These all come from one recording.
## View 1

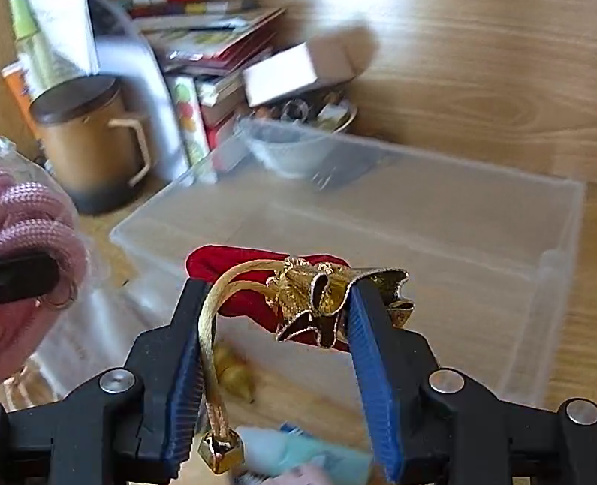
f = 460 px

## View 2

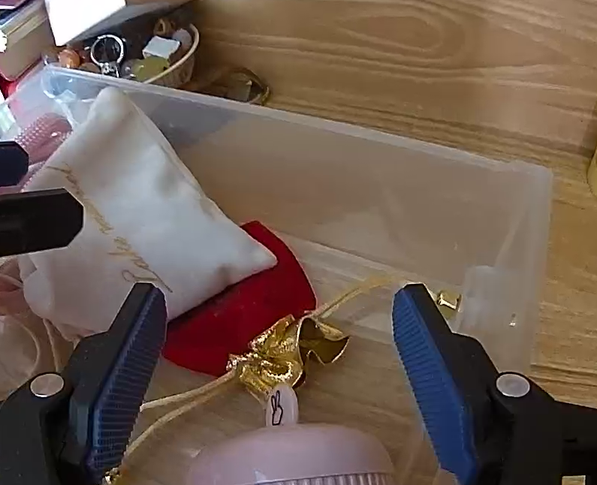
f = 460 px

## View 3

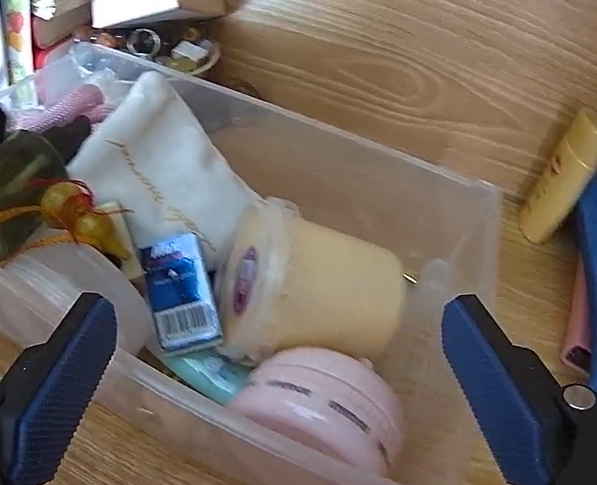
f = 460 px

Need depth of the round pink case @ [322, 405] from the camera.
13.8 cm.
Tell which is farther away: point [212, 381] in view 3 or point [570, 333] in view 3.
Point [570, 333] in view 3.
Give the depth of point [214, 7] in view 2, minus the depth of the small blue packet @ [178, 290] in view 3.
9.1 cm.
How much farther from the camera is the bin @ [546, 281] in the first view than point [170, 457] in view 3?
9.9 cm.
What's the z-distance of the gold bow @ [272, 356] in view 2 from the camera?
17.0 cm.
